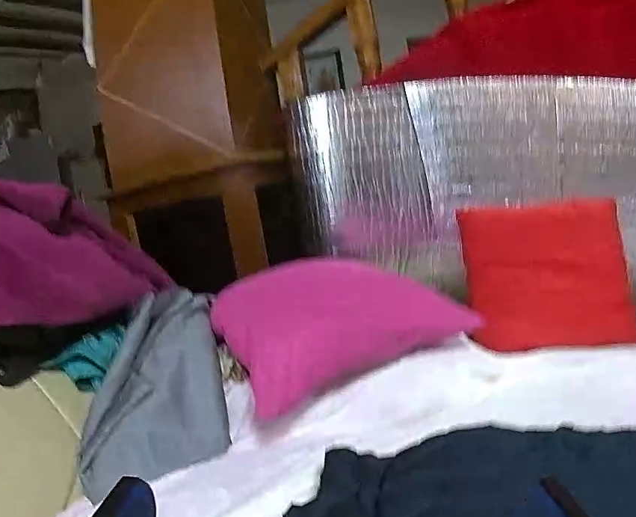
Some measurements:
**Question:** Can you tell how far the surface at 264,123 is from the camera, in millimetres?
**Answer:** 1178

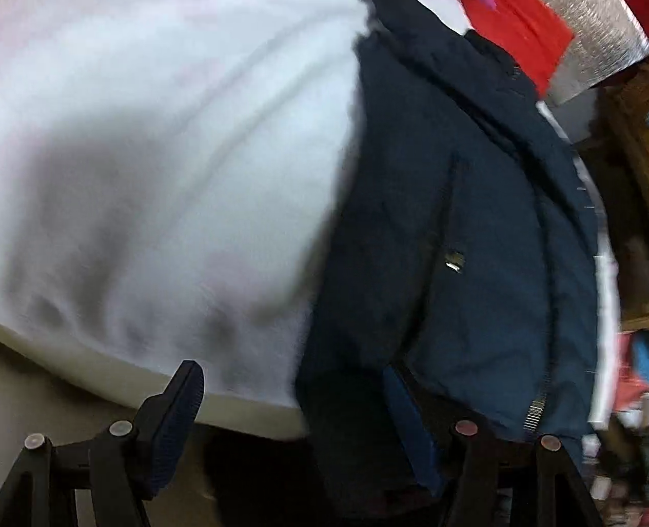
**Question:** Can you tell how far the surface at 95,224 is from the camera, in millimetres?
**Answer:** 127

